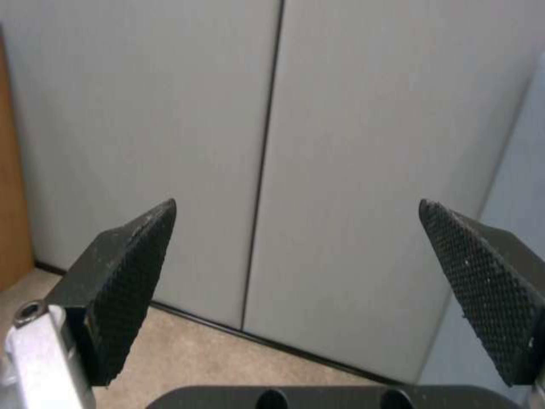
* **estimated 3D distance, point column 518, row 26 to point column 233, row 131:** 393 mm
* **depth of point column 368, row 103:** 393 mm
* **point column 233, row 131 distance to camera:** 444 mm
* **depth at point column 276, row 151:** 442 mm
